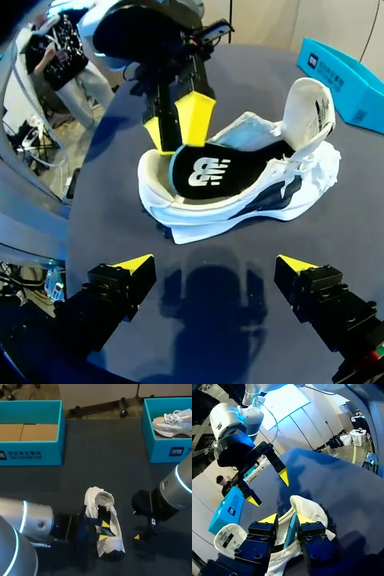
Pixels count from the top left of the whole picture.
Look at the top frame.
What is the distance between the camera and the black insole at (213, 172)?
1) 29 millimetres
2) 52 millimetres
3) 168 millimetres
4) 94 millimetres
3
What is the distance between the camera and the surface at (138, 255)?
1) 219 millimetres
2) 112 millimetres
1
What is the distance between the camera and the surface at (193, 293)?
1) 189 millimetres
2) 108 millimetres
1
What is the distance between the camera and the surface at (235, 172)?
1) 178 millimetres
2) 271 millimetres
1
